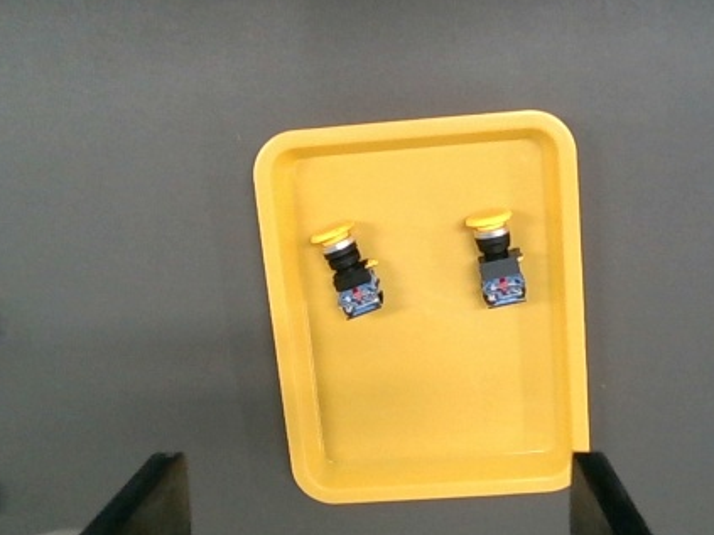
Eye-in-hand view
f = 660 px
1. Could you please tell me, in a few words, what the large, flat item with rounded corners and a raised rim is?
A yellow plastic tray
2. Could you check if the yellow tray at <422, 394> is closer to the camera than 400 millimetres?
no
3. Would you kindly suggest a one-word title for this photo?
Pair
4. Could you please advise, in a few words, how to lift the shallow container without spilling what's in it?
Keep it level and lift slowly
